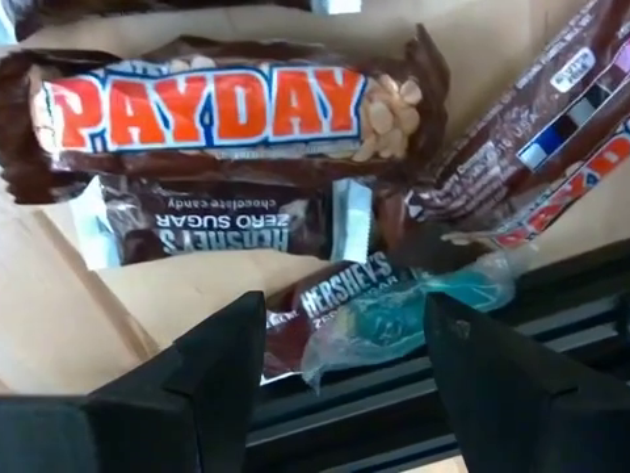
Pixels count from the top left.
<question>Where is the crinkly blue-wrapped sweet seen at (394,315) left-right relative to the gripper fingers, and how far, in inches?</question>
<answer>That's 0.6in right.</answer>
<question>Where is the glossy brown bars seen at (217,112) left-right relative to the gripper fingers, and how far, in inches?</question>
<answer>That's 1.1in left.</answer>
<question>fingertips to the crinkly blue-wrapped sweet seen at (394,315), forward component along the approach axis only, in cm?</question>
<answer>1.9cm forward.</answer>
